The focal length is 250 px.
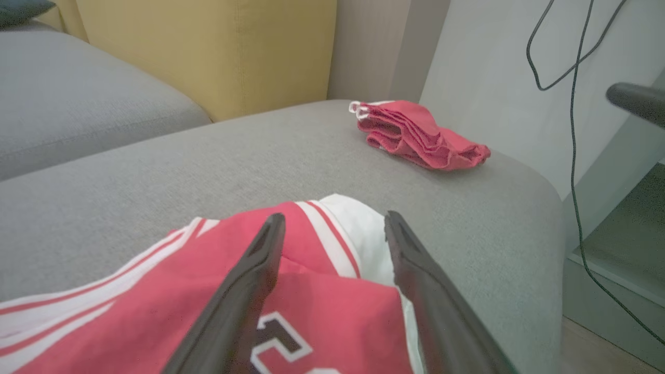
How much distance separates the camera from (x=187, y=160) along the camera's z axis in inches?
11.79

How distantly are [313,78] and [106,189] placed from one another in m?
0.544

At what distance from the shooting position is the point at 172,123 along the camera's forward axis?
51.4 centimetres

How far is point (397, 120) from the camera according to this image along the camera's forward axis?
12.20 inches

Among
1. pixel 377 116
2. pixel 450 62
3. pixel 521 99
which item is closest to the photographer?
pixel 377 116

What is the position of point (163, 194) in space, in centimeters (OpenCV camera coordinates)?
(-16.5, -0.4, 24.5)

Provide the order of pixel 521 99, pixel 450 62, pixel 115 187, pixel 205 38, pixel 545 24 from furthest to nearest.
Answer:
pixel 450 62, pixel 521 99, pixel 545 24, pixel 205 38, pixel 115 187

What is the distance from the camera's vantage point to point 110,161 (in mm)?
279

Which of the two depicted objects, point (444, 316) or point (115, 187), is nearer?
point (444, 316)

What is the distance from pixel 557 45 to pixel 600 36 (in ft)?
0.255

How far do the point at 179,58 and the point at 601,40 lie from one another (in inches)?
36.50

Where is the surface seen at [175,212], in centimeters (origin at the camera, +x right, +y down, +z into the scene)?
(-14.1, 1.3, 22.6)

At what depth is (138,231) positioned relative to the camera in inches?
8.00

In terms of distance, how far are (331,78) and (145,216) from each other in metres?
0.636

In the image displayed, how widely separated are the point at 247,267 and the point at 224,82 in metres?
0.560

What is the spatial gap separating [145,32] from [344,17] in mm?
518

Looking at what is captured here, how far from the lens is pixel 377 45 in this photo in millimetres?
613

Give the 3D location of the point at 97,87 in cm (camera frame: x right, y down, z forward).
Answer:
(-52.7, -25.1, 54.5)

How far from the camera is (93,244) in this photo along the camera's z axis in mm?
187

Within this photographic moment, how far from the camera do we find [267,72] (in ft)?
1.776

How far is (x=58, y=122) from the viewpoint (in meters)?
0.399

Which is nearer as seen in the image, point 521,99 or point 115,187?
point 115,187

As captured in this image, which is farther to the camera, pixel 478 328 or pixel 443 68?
pixel 443 68
